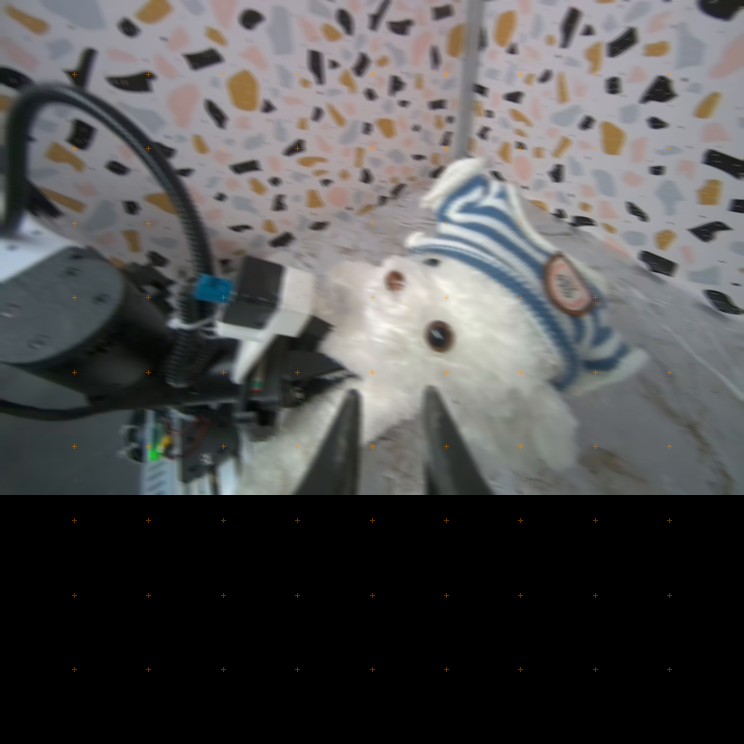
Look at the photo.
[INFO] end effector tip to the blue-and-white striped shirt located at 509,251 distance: 105 millimetres.
